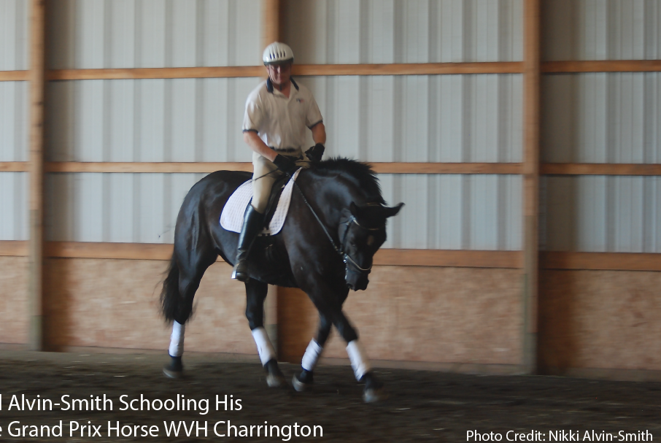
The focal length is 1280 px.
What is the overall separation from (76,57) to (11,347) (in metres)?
2.80

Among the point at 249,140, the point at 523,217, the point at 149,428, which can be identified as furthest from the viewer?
the point at 523,217

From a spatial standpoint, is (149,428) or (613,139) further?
(613,139)

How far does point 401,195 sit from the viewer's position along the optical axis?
36.4ft

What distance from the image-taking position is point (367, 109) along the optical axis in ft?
36.8

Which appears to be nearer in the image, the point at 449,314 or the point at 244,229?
the point at 244,229

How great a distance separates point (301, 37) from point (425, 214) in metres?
1.93

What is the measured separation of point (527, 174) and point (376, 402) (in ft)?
11.0

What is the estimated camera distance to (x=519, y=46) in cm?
1082

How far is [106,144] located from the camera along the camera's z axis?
1192cm

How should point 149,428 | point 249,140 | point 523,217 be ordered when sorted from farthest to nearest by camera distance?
point 523,217 → point 249,140 → point 149,428

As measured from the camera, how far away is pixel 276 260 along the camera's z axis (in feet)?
28.5

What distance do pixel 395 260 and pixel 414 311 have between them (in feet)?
1.54

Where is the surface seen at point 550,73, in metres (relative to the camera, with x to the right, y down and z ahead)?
(1.87, -1.26, 10.84)

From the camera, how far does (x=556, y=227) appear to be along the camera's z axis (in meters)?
10.9

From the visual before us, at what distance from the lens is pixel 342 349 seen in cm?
1106

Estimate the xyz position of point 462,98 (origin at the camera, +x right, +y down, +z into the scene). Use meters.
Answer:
(1.14, -1.06, 11.01)

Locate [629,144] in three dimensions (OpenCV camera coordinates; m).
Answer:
(2.52, -0.65, 10.76)

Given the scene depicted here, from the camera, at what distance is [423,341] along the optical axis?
36.0 ft

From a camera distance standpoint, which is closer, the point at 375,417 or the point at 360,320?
the point at 375,417

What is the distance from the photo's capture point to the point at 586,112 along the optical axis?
10831mm

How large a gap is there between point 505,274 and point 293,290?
6.15 feet

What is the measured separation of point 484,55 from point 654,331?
272 cm
